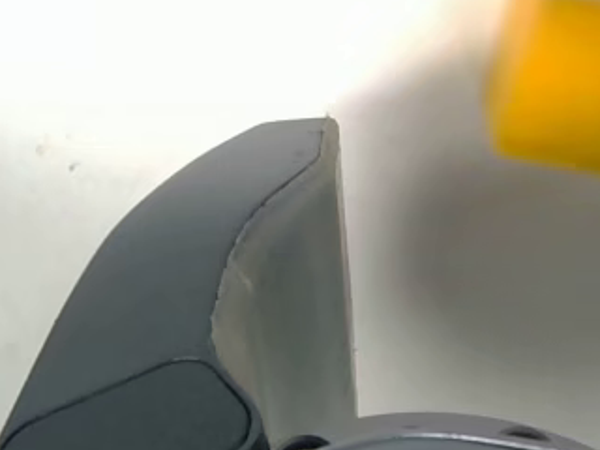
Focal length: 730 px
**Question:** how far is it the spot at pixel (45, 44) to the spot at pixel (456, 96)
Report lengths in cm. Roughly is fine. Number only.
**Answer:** 12

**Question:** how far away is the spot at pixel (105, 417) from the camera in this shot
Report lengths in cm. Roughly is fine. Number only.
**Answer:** 7

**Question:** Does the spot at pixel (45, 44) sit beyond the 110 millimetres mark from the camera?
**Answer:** Yes

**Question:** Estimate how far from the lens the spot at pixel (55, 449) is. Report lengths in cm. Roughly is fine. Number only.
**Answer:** 7

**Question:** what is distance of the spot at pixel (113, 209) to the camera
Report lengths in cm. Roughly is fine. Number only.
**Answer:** 24

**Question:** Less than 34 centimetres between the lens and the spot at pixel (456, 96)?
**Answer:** Yes

